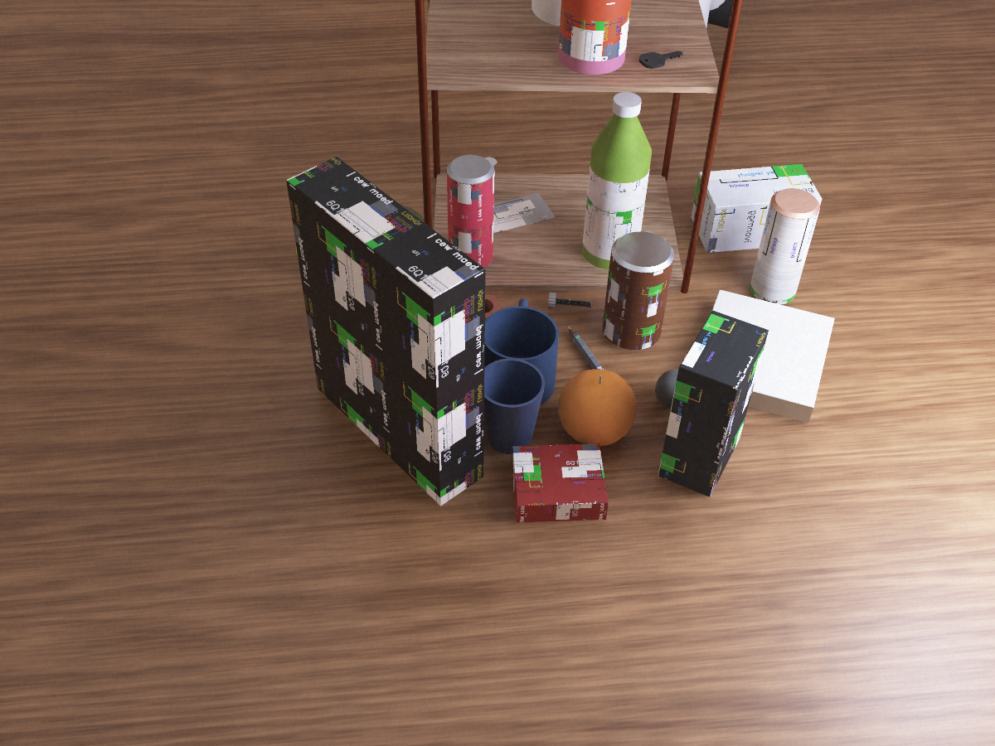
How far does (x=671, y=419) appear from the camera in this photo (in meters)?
1.034

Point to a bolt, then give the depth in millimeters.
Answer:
[565, 302], 1256 millimeters

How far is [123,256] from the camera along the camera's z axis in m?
1.318

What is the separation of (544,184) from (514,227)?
9.8 cm

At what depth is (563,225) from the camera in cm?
136.1

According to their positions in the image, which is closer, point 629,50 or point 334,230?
point 334,230

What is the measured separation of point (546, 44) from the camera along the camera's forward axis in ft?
3.761

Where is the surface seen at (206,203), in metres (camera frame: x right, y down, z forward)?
(-0.369, -0.215, 1.392)

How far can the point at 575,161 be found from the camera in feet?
4.813

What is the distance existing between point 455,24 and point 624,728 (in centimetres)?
73.2

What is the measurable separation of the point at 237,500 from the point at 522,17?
0.591 m

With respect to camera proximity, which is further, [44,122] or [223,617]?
[44,122]

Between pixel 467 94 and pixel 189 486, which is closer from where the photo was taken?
pixel 189 486

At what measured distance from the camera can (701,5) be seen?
1.522 m

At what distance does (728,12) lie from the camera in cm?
159.7

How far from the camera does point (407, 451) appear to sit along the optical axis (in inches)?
41.92

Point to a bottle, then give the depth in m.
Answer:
(616,181), 1.212 m

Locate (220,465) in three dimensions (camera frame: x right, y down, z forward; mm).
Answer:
(-277, 93, 1099)

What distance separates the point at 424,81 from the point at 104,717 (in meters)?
0.651
